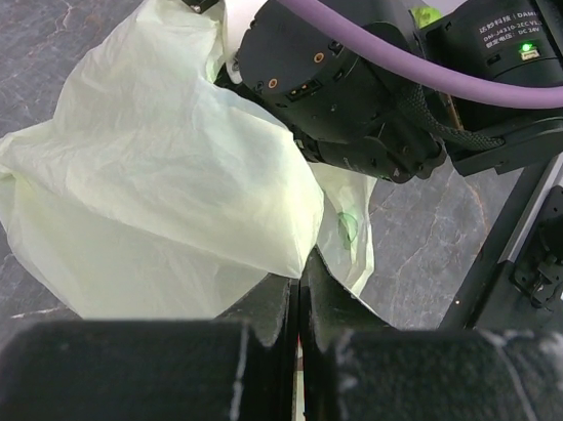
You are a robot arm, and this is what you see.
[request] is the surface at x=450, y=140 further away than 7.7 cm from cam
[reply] yes
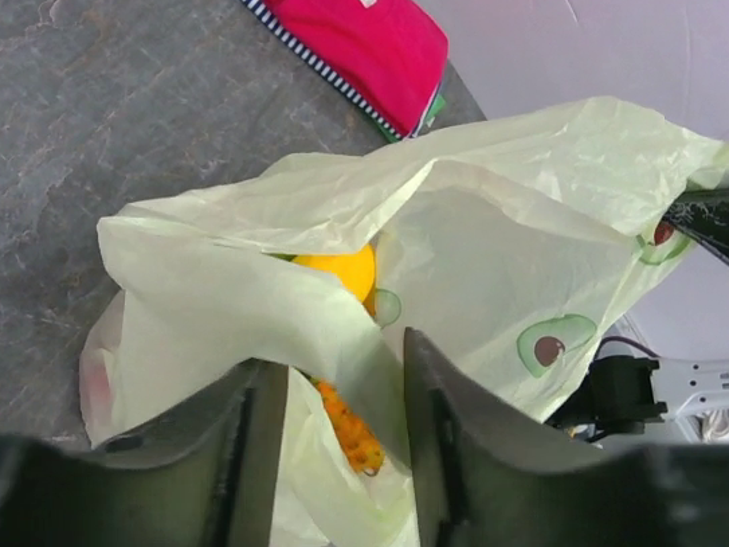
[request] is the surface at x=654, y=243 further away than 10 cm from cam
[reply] yes
